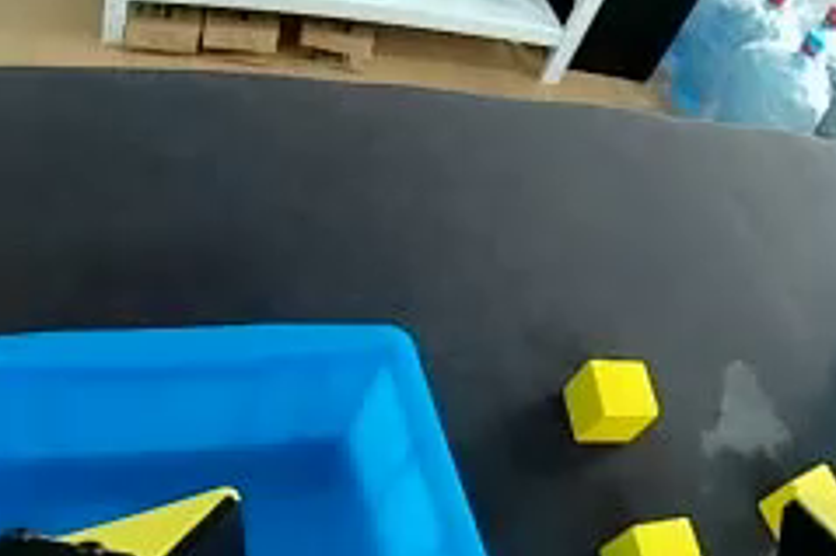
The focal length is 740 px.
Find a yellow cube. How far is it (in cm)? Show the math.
Location: (610, 393)
Edge pixels: (567, 411), (652, 389)
Apparent size = √((652 - 567)² + (411 - 389)²) = 88 px
Actual size ≈ 4.1 cm
Distance from the camera = focal length · actual size / apparent size = 740 · 4.1 / 88 = 34.5 cm
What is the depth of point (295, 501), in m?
0.262
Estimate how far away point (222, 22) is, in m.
1.481
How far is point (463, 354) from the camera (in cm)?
34.7
